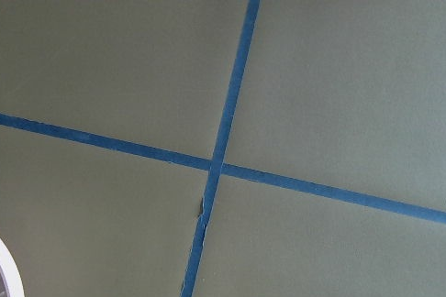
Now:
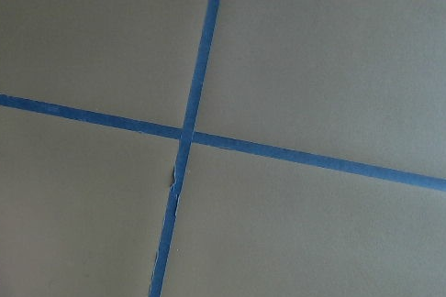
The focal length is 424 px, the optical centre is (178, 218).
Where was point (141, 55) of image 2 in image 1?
[173, 86]
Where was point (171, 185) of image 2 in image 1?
[199, 215]
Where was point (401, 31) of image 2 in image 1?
[430, 70]
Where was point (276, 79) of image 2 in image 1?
[306, 114]
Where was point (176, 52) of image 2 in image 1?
[208, 85]
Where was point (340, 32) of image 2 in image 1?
[369, 69]
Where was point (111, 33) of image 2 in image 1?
[144, 64]
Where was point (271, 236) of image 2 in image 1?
[296, 268]
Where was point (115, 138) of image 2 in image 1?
[145, 168]
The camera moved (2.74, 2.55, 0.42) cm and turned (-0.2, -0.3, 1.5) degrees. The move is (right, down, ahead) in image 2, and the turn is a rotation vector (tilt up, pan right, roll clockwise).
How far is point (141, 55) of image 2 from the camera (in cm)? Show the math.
In image 1: (173, 86)
Lens distortion: small
Corrected for the turn = (173, 86) rotated by (0.2, 0.3, -1.5) degrees = (172, 85)
Disparity in x = 172 - 141 = 31 px
Pixels from centre = 172 - 178 = -6 px
Depth = (focal length * move right - pixels from centre * move ahead) / disparity = (424 * 2.74 - (-6) * 0.42) / 31 = (1161.76 - (-2.52)) / 31 = 1164.28 / 31 = 37.6 cm
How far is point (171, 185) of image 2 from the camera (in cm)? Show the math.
In image 1: (199, 215)
Lens distortion: small
Corrected for the turn = (199, 215) rotated by (0.2, 0.3, -1.5) degrees = (201, 213)
Disparity in x = 201 - 171 = 30 px
Pixels from centre = 201 - 178 = 23 px
Depth = (focal length * move right - pixels from centre * move ahead) / disparity = (424 * 2.74 - 23 * 0.42) / 30 = (1161.76 - 9.66) / 30 = 1152.1 / 30 = 38.4 cm
